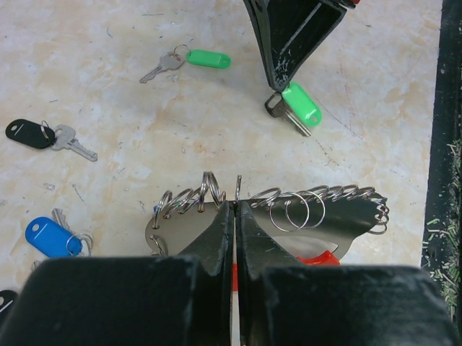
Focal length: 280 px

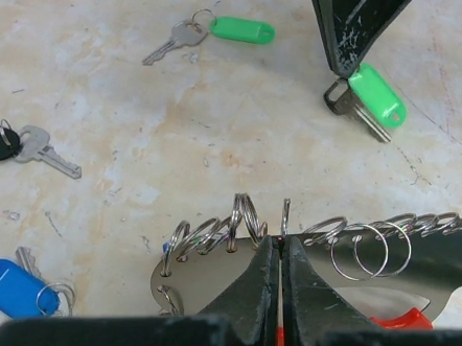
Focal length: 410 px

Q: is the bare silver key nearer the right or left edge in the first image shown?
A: left
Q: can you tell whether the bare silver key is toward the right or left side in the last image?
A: left
